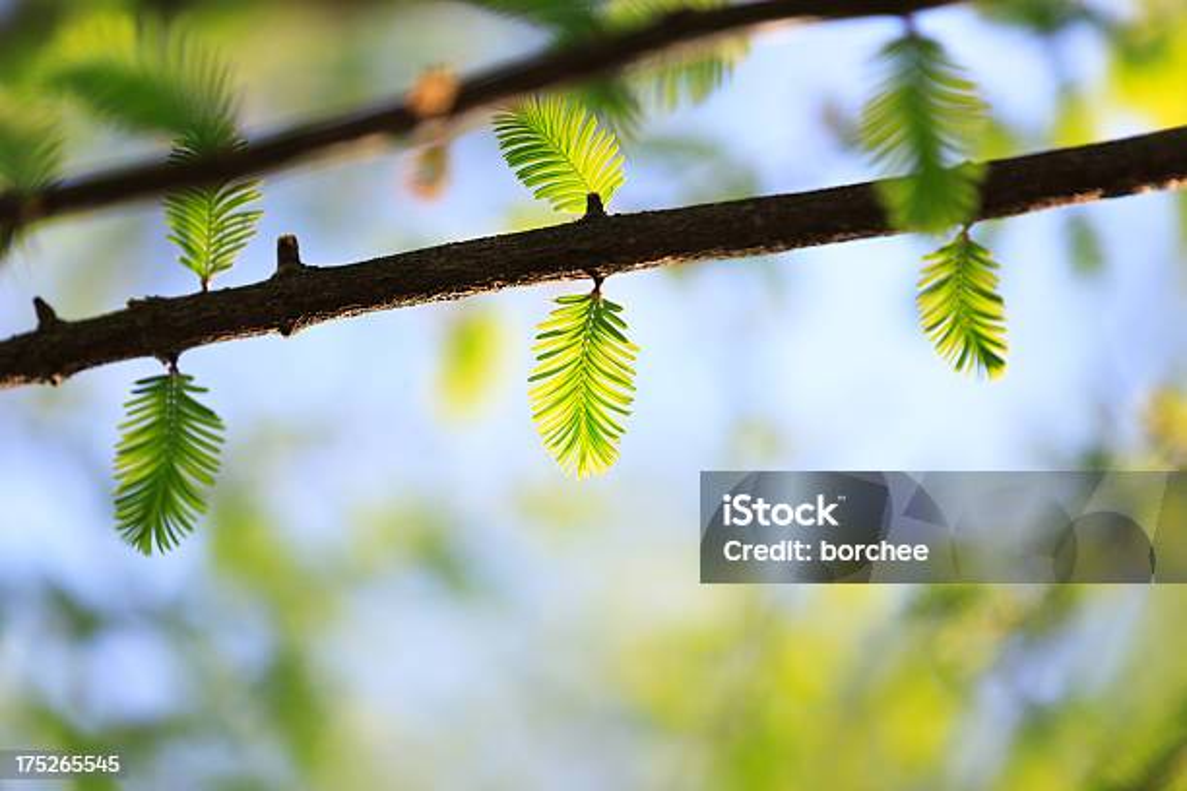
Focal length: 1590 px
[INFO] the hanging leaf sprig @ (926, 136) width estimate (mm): 25
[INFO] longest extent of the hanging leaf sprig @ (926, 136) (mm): 42
